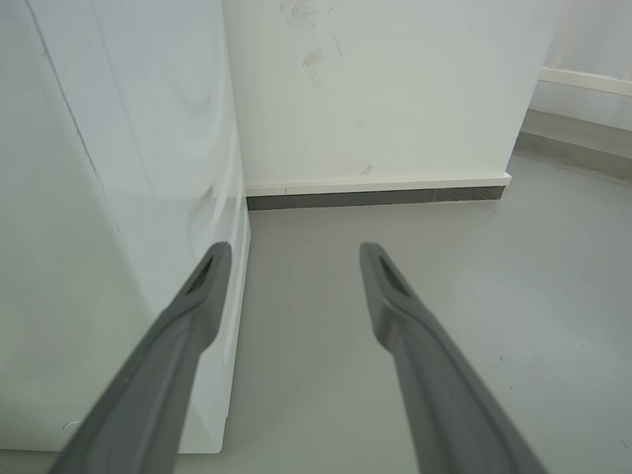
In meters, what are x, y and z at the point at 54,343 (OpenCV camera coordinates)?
(-0.203, 0.083, 0.232)

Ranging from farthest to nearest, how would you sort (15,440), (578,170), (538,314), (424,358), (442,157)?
(578,170)
(442,157)
(538,314)
(15,440)
(424,358)

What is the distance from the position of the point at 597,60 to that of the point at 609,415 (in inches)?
46.69

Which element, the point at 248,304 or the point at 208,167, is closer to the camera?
the point at 208,167

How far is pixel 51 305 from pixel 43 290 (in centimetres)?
1.5

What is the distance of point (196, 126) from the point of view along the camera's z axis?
0.350 metres

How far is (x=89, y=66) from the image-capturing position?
150 mm

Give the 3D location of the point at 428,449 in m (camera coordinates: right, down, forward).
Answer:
(0.022, 0.042, 0.065)

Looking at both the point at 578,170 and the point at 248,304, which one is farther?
the point at 578,170

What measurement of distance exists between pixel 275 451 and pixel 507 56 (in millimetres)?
856

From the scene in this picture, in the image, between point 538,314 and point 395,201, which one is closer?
point 538,314

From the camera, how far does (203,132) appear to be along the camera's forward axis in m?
0.380

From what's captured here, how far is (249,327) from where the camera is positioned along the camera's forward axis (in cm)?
59.2

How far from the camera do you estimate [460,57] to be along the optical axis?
694mm

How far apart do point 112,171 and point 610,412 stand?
0.688m

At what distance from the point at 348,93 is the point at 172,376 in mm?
755

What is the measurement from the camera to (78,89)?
141 millimetres

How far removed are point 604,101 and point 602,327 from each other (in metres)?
1.001

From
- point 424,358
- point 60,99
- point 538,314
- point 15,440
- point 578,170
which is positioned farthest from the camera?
point 578,170

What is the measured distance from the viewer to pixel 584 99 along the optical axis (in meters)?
1.208

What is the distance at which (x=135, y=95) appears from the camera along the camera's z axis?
201 millimetres

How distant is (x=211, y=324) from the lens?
85 millimetres

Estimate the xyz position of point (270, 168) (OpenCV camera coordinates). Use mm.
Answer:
(-117, -178, 830)
